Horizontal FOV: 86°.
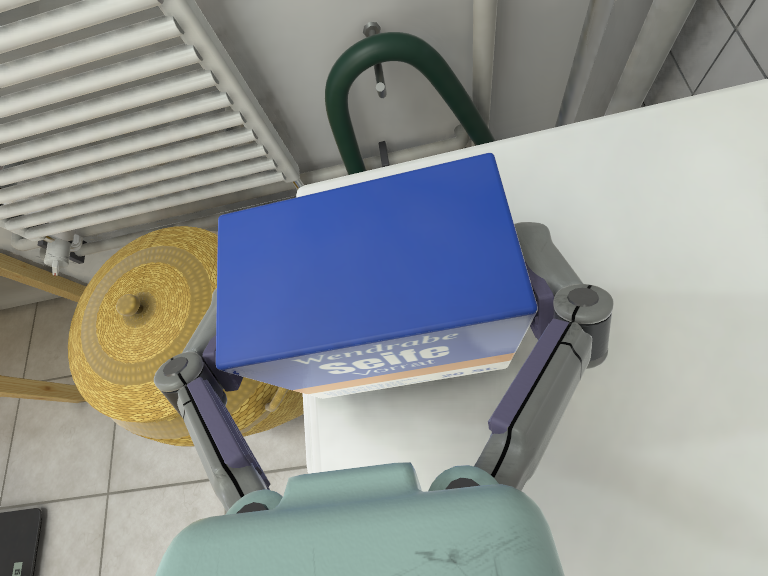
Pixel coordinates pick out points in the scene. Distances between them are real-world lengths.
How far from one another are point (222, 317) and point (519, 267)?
0.07 m

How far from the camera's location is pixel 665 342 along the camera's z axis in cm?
17.5

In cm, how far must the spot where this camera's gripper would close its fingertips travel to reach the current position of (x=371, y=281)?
2.8

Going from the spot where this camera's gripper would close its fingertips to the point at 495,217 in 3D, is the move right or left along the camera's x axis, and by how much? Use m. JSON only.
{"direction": "right", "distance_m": 0.030}

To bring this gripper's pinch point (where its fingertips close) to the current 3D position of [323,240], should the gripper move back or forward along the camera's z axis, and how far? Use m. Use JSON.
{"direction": "back", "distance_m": 0.021}

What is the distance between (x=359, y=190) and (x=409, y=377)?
2.91 inches

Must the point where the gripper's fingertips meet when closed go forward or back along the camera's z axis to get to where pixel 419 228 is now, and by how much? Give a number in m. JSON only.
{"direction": "back", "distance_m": 0.025}

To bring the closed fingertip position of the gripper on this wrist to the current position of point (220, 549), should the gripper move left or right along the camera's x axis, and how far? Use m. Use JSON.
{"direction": "left", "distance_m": 0.020}

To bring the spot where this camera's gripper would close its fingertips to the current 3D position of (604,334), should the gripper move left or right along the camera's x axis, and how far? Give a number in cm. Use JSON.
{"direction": "right", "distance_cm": 5.0}

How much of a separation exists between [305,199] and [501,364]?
0.09m

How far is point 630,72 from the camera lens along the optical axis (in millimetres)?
684

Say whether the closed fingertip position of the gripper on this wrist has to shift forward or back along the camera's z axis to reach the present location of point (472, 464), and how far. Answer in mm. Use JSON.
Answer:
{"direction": "forward", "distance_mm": 44}

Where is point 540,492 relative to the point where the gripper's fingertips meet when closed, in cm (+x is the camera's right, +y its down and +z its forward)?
(6.5, 8.4, 3.6)

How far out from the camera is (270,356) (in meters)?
0.10

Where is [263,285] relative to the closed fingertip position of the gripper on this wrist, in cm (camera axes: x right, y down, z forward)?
(-2.9, 0.1, -2.2)

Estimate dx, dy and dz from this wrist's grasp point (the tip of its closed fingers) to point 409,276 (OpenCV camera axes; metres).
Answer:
(0.008, -0.001, -0.029)

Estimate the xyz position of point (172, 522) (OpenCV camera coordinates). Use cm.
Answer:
(-52.4, 58.1, 102.3)

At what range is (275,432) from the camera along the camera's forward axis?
1050mm

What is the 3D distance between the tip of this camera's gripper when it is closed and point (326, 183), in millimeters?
125

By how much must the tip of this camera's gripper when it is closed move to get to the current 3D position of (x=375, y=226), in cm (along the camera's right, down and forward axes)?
(0.0, -1.4, -2.3)
